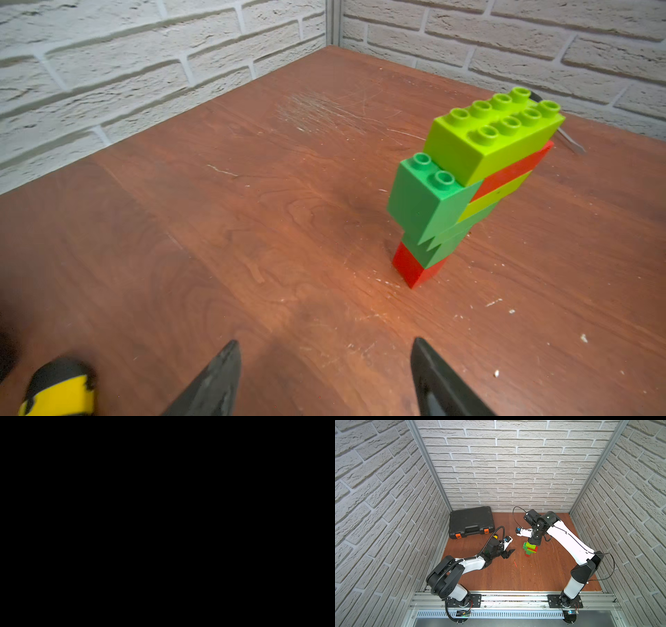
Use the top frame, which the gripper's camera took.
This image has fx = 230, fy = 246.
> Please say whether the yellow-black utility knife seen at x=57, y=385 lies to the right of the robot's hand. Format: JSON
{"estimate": false}
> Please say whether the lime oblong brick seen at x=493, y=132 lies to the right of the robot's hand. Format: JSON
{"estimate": true}
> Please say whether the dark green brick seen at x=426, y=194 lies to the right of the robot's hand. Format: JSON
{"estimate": true}
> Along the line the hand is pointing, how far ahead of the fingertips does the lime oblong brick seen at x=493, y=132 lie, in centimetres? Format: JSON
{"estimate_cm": 5.3}
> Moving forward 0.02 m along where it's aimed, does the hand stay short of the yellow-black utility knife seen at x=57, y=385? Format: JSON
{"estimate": true}
